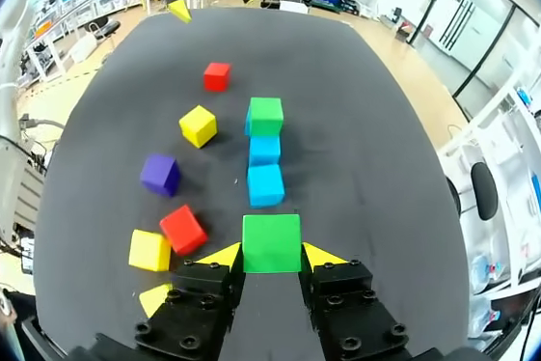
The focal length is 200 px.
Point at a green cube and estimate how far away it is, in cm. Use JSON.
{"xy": [271, 236], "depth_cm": 9.5}
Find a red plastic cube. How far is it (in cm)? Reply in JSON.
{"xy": [181, 229], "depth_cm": 15.2}
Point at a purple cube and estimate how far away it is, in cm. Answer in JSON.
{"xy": [160, 176], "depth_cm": 16.8}
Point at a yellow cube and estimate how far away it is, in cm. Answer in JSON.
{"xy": [199, 124], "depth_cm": 20.2}
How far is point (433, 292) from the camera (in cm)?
18.1
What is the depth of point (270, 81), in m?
0.299
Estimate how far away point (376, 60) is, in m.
0.423
